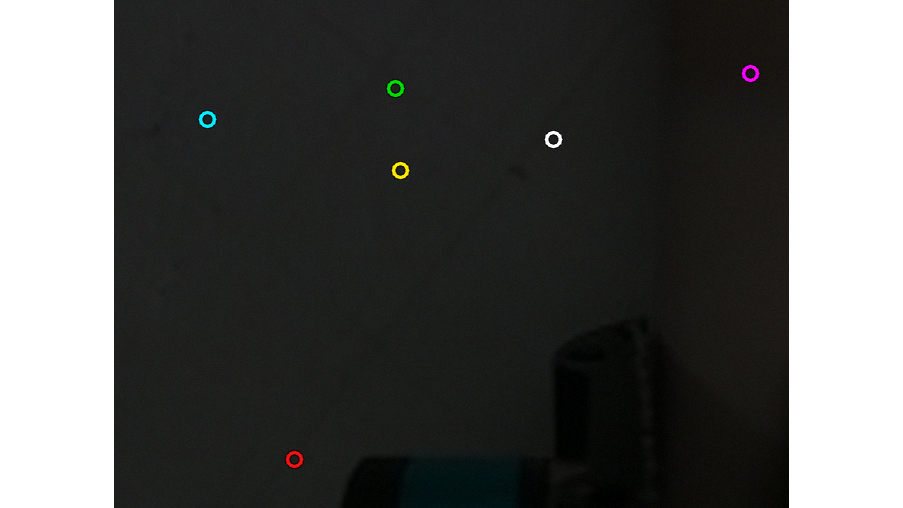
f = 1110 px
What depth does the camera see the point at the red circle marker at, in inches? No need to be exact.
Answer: 5 inches
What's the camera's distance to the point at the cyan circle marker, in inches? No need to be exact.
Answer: 5 inches
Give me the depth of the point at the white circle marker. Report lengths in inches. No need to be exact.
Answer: 5 inches
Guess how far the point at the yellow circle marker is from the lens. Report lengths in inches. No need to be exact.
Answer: 5 inches
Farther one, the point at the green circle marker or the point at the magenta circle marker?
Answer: the point at the green circle marker
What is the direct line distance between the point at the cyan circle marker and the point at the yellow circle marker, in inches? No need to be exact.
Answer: 1 inch
